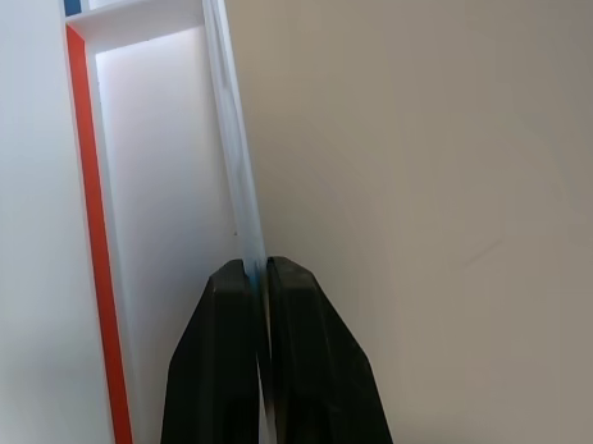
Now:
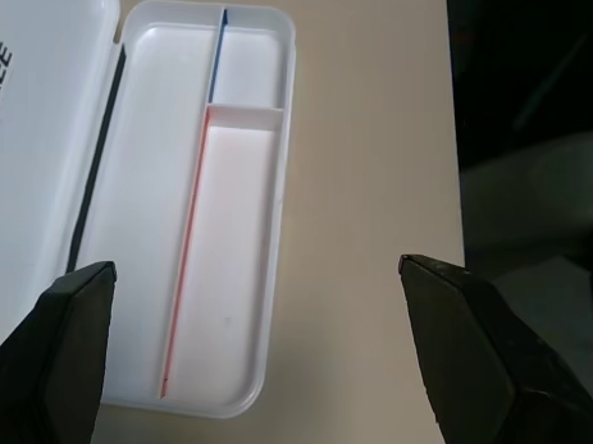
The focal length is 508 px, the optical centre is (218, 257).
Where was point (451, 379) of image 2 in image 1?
on the gripper
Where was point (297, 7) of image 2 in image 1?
out of view
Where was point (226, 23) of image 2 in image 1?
out of view
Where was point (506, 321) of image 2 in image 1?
on the gripper
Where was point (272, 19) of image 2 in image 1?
out of view
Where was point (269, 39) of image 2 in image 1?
out of view
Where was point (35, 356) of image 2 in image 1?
on the gripper
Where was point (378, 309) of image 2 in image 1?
out of view
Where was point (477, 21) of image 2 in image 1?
out of view
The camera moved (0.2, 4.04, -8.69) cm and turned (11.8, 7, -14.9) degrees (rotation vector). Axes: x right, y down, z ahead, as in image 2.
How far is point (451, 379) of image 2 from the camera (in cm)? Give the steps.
In image 1: it moves with the camera, so can't triangulate
Estimated depth ~ 9.6 cm
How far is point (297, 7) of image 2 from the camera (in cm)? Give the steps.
In image 1: out of view, so can't triangulate
Estimated depth ~ 27.2 cm
